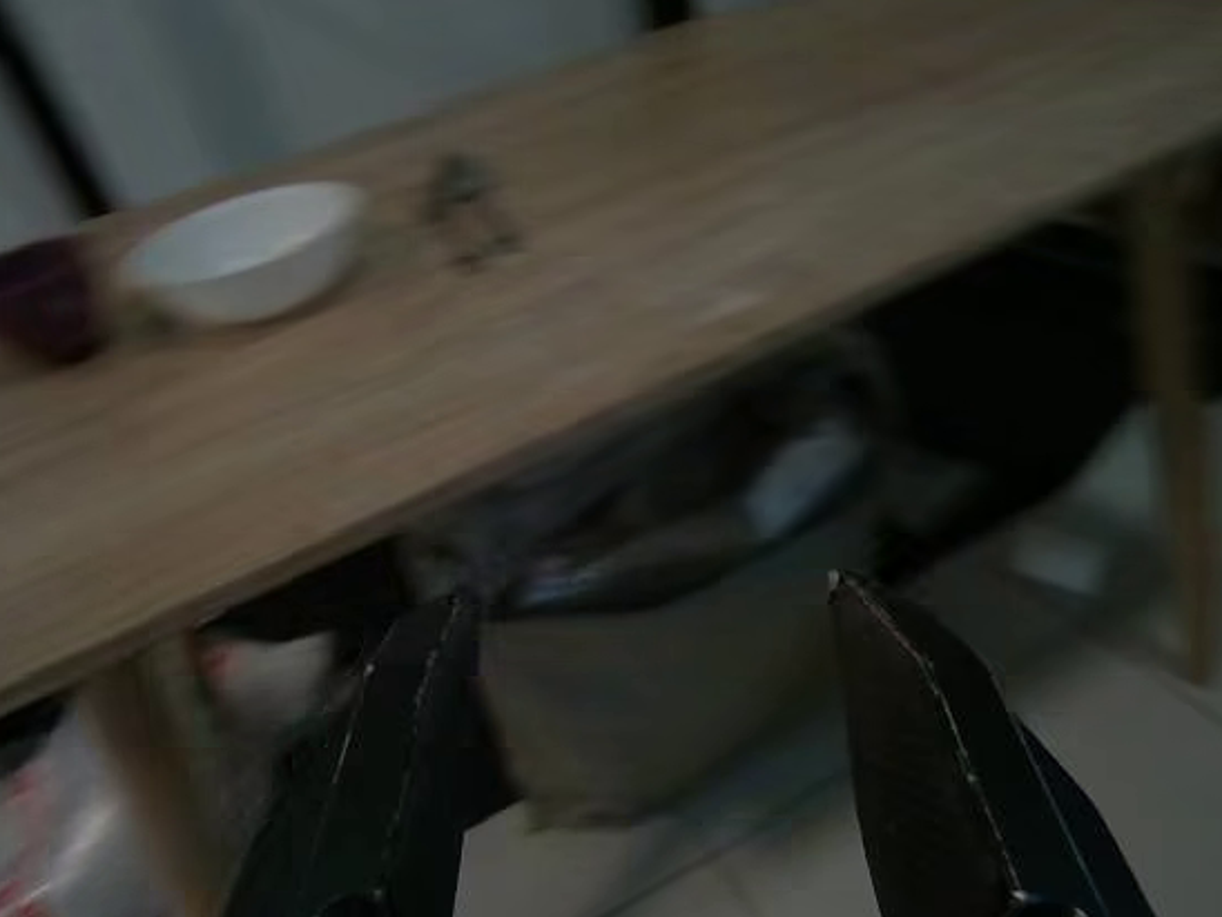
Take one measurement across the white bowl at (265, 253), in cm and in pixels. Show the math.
True size ≈ 14.1 cm
Opposite edges: (145, 293), (359, 222)
Apparent size = √((359 - 145)² + (293 - 222)²) = 225 px
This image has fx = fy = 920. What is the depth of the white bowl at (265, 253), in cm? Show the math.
Distance from the camera = focal length · true size / apparent size = 920 · 14.1 / 225 = 57.7 cm
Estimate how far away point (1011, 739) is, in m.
0.07
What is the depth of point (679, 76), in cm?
85.8
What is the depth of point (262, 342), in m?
0.58
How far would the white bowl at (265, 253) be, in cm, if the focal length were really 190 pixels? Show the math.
Distance from the camera = focal length · true size / apparent size = 190 · 14.1 / 225 = 11.9 cm
